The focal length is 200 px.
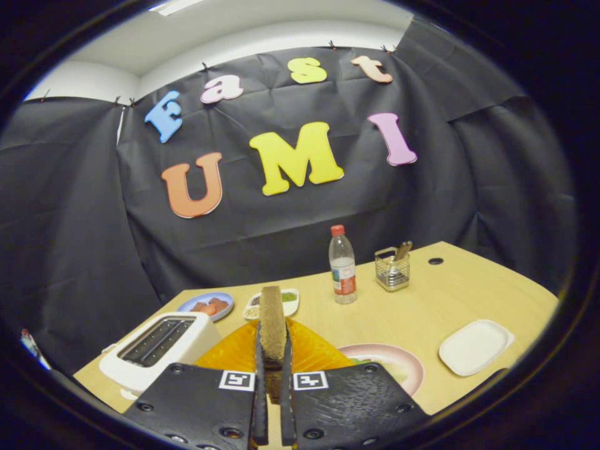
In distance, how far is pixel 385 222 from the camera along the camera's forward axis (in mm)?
865

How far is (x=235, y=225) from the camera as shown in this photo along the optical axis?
0.845 m

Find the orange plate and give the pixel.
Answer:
(312, 353)

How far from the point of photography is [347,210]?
85.3cm

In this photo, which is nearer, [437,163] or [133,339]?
[133,339]

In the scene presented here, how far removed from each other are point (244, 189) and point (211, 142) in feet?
1.075

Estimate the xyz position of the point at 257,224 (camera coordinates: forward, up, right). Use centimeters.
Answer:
(85.0, 0.2, -18.2)

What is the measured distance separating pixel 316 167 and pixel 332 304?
0.635 meters

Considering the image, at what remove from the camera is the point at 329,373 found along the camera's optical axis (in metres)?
0.060

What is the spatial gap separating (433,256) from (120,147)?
5.341 feet

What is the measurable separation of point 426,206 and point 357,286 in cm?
61.3

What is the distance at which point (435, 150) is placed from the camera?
778 mm

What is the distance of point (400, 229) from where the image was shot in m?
0.872

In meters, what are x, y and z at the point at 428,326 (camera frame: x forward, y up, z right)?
(0.296, -0.234, 0.273)

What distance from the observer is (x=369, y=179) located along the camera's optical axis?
835 mm

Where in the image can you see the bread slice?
(272, 322)

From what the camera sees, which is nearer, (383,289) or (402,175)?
(383,289)

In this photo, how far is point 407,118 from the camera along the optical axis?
77.8 cm

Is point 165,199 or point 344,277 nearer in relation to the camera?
point 344,277
